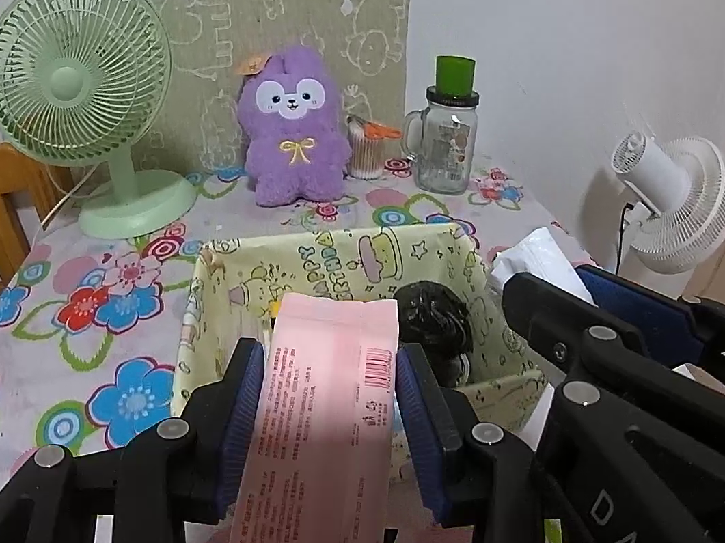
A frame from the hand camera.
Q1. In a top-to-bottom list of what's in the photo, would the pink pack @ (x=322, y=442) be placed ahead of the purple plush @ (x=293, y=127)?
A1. No.

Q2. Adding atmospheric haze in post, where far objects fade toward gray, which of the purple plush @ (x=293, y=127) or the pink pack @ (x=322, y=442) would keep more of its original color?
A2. The pink pack.

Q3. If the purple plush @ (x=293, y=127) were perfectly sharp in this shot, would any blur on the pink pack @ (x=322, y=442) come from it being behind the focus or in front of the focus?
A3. In front of the focus.

